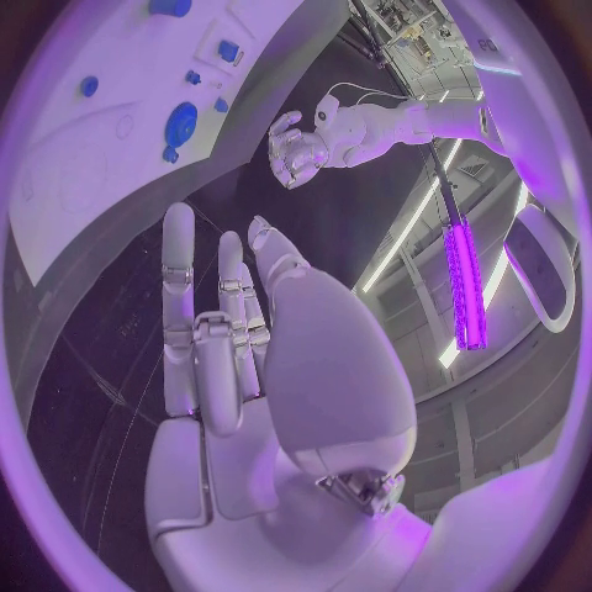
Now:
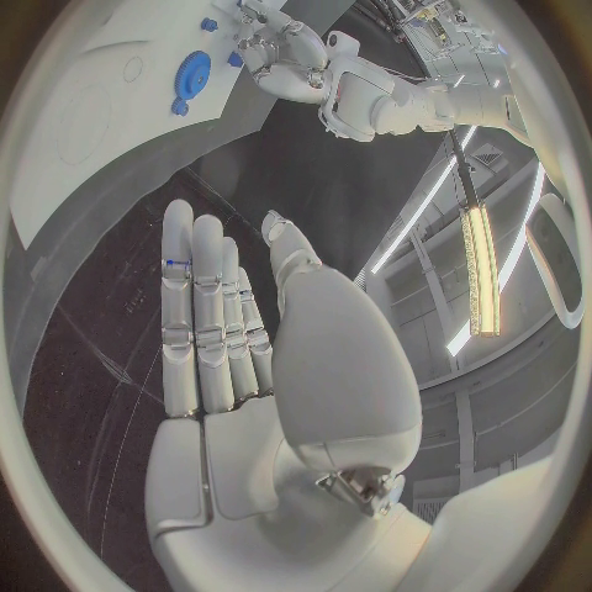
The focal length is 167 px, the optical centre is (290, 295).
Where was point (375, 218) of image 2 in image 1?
[363, 239]
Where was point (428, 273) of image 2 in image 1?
[419, 287]
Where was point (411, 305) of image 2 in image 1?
[403, 320]
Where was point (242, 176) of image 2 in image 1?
[233, 204]
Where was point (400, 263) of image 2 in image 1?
[391, 279]
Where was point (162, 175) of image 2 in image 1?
[156, 214]
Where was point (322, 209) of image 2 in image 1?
[311, 233]
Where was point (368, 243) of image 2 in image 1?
[357, 264]
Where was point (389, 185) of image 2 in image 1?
[375, 206]
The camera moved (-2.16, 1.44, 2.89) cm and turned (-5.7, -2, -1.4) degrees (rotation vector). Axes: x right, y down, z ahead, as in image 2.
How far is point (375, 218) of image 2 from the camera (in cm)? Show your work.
In image 1: (363, 239)
Lens distortion: too large to triangulate
Estimated depth ≈ 118.1 cm
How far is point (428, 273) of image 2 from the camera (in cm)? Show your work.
In image 1: (419, 287)
Lens distortion: too large to triangulate
Estimated depth ≈ 194.1 cm
